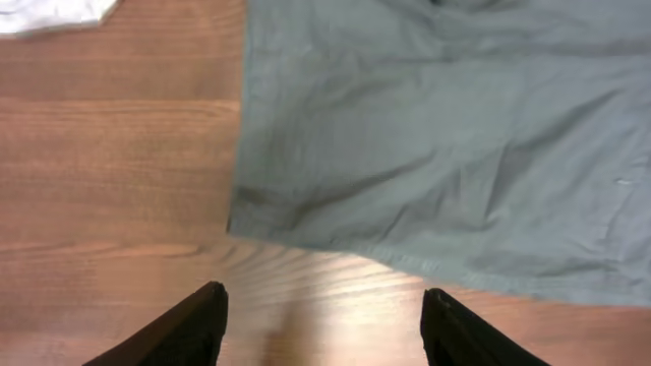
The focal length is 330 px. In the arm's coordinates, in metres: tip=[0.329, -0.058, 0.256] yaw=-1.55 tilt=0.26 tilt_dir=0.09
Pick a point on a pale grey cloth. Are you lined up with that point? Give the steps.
Pale grey cloth: at (444, 153)
Going straight down, the gripper lands at: (330, 167)
Error right in the picture ≈ 0.118 m
Error up in the picture ≈ 0.019 m
Picture right, in the arm's axes = (cos(yaw), sin(yaw)) = (cos(-1.55), sin(-1.55)) = (0.021, -1.000)
Picture up, in the arm's axes = (-sin(yaw), cos(yaw)) = (1.000, 0.021)
Move = error right × picture right + error up × picture up = 0.118 × (0.021, -1.000) + 0.019 × (1.000, 0.021) = (0.021, -0.118) m
Target = tip + move = (0.329, -0.058) + (0.021, -0.118) = (0.350, -0.176) m
Length of the move = √(0.021² + (-0.118)²) = 0.120 m
Lined up (within 0.02 m)? 0.120 ≥ 0.02, so no
